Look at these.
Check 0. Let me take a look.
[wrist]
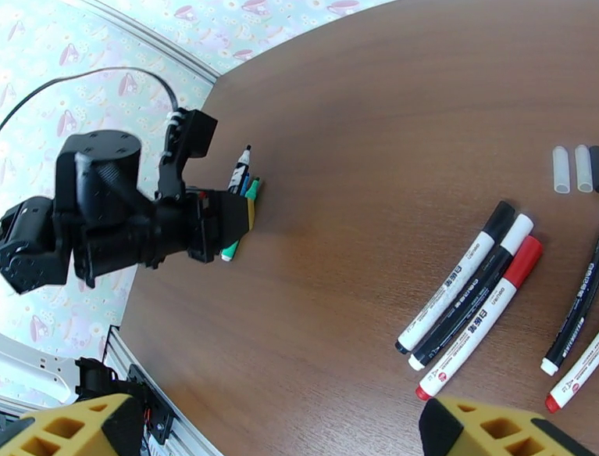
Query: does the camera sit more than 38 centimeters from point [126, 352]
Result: Yes
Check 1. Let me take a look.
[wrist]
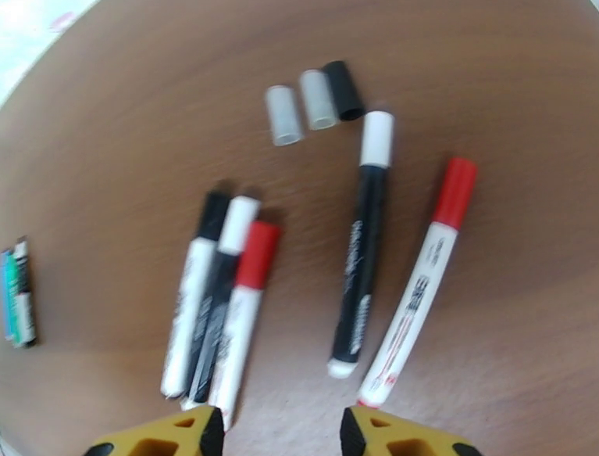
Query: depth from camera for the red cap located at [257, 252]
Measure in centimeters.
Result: 18.3 centimeters
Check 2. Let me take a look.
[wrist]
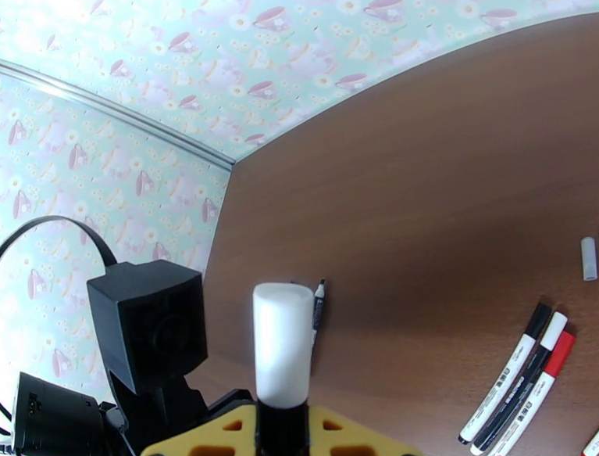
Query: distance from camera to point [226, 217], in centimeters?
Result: 78.7 centimeters
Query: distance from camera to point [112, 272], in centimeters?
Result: 12.0 centimeters
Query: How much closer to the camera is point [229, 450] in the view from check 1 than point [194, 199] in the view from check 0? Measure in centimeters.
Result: 10.1 centimeters
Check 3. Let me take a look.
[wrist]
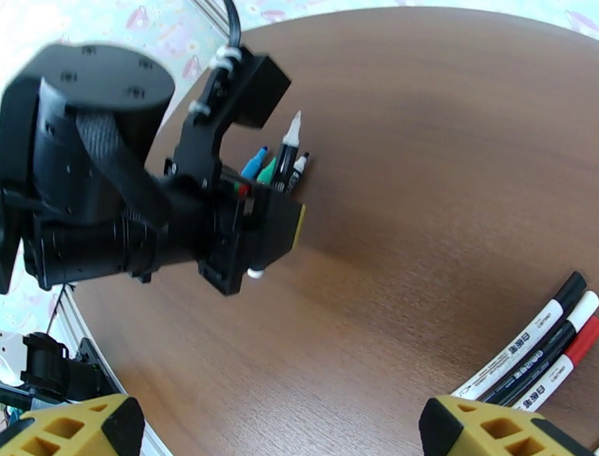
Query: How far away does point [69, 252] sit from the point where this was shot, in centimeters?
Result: 13.0 centimeters
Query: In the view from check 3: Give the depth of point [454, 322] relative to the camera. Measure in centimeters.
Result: 21.6 centimeters
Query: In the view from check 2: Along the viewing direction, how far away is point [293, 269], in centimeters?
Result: 51.7 centimeters
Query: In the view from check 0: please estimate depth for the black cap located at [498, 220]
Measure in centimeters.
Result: 21.6 centimeters
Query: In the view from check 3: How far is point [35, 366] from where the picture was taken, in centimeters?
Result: 26.0 centimeters
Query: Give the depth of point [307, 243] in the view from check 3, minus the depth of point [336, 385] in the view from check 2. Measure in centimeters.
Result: -5.8 centimeters
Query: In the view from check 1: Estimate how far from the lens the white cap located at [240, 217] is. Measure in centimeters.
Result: 18.9 centimeters
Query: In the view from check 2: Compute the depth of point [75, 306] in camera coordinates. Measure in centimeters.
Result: 60.0 centimeters
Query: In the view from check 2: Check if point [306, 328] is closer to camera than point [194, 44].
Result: Yes
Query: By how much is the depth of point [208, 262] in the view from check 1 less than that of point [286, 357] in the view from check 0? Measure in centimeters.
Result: 12.3 centimeters
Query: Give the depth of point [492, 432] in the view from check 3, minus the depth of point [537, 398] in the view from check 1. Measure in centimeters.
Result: -6.9 centimeters
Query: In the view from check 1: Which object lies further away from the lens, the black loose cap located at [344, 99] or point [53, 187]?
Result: Point [53, 187]
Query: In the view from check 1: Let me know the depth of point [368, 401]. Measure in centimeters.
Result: 15.6 centimeters
